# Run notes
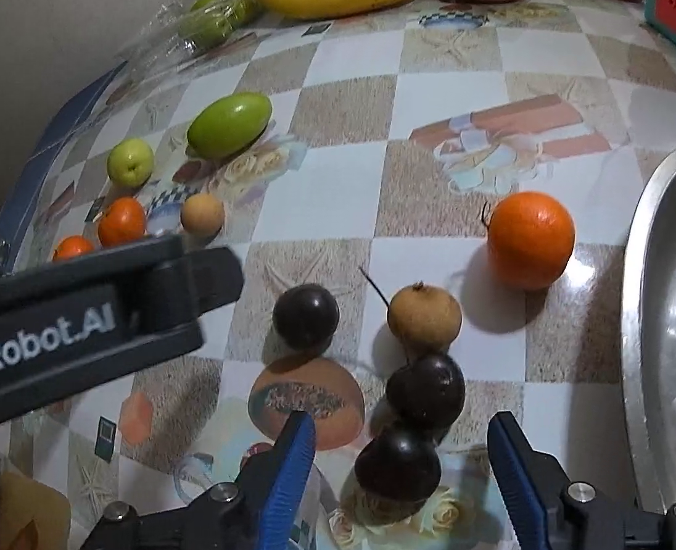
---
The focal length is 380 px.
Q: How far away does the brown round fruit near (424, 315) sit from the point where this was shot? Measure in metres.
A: 0.125
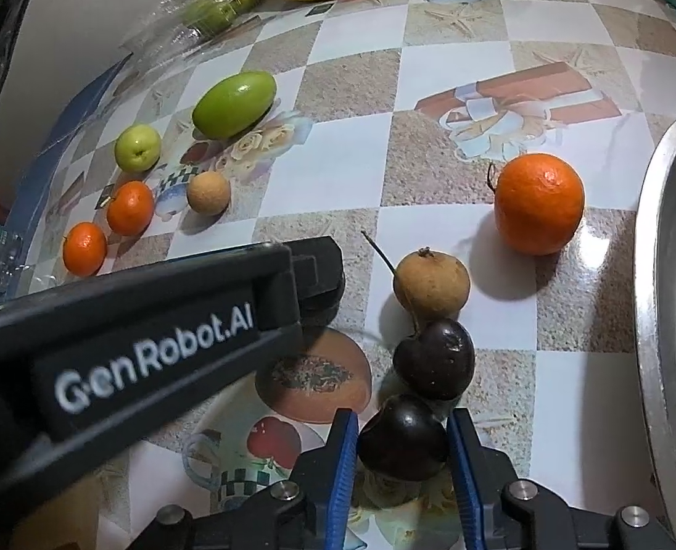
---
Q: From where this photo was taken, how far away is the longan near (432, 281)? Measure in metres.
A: 0.120
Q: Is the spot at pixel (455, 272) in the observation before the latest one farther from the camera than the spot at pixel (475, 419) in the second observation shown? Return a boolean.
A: true
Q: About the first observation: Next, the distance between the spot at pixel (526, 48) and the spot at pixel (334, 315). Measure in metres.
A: 0.215
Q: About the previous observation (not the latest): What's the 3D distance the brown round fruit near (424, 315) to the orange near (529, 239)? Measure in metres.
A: 0.044
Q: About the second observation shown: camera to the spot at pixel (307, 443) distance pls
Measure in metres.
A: 0.138
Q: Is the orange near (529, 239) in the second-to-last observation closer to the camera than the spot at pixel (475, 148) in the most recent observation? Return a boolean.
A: true
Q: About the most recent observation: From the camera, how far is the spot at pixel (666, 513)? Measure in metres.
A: 0.057
